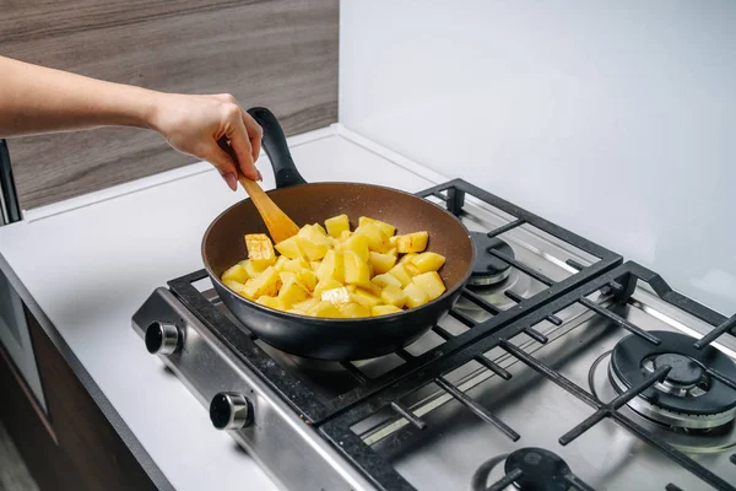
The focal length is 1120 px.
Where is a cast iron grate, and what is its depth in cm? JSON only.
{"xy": [407, 360], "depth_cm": 113.0}
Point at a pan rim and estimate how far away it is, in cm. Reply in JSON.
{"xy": [335, 318], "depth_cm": 105.8}
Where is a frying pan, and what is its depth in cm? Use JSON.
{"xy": [317, 211], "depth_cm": 131.9}
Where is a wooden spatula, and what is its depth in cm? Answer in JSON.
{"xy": [265, 204], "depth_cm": 123.3}
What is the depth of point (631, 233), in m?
1.34
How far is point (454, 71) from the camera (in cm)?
150.2
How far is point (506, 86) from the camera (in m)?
1.43
